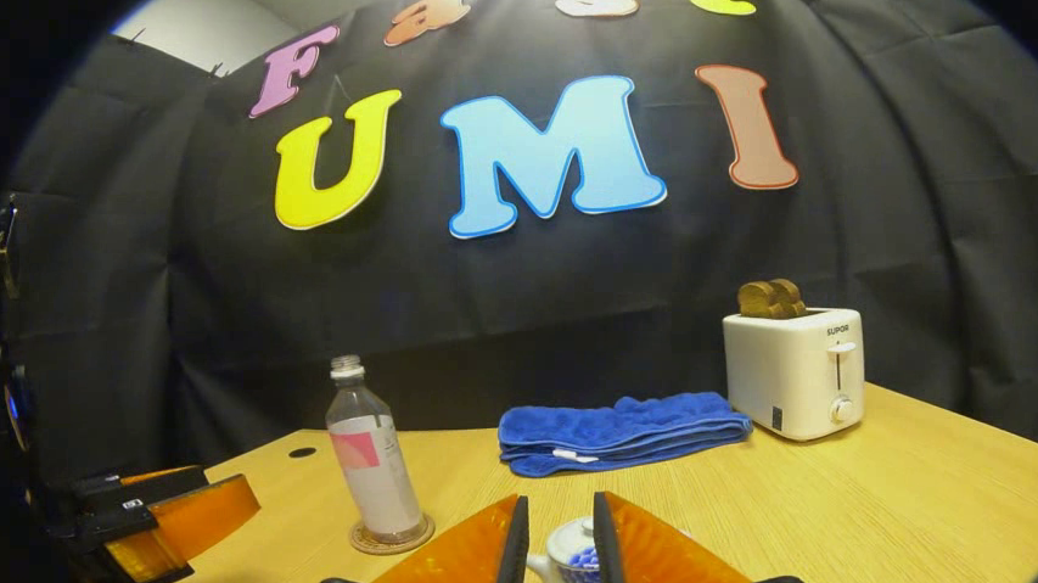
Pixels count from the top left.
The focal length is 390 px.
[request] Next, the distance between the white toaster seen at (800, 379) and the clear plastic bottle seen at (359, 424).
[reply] about 17.9 inches
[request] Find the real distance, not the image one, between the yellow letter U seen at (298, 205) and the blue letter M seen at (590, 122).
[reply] about 24.6 inches
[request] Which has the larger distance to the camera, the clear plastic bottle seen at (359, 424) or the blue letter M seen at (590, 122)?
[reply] the blue letter M
